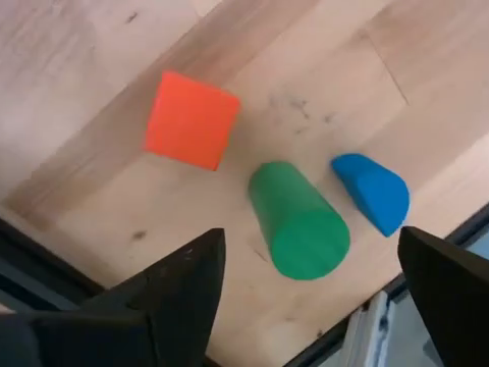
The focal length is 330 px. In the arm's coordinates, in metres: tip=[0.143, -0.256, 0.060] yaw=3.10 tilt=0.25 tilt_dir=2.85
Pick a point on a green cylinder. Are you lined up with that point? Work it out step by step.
Green cylinder: pixel (297, 220)
Spot straight below the gripper: (299, 227)
Gap right in the picture ≈ 0.000 m
Gap up in the picture ≈ 0.003 m
Picture right, in the arm's axes = (cos(yaw), sin(yaw)) = (cos(3.10), sin(3.10)) = (-0.999, 0.042)
Picture up, in the arm's axes = (-sin(yaw), cos(yaw)) = (-0.042, -0.999)
Move = gap right × picture right + gap up × picture up = 0.000 × (-0.999, 0.042) + 0.003 × (-0.042, -0.999) = (0.000, -0.003) m
Goal = tip + move = (0.143, -0.256) + (0.000, -0.003) = (0.143, -0.259) m
Length of the move = √(0.000² + (-0.003)²) = 0.003 m
Lined up (within 0.02 m)? 0.003 < 0.02, so yes
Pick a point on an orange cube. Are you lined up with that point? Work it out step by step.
Orange cube: pixel (192, 120)
Spot straight below the gripper: (299, 227)
Gap right in the picture ≈ -0.033 m
Gap up in the picture ≈ 0.035 m
Picture right, in the arm's axes = (cos(yaw), sin(yaw)) = (cos(3.10), sin(3.10)) = (-0.999, 0.042)
Picture up, in the arm's axes = (-sin(yaw), cos(yaw)) = (-0.042, -0.999)
Move = gap right × picture right + gap up × picture up = -0.033 × (-0.999, 0.042) + 0.035 × (-0.042, -0.999) = (0.031, -0.036) m
Goal = tip + move = (0.143, -0.256) + (0.031, -0.036) = (0.174, -0.292) m
Length of the move = √(0.031² + (-0.036)²) = 0.048 m
Lined up (within 0.02 m)? 0.048 ≥ 0.02, so no
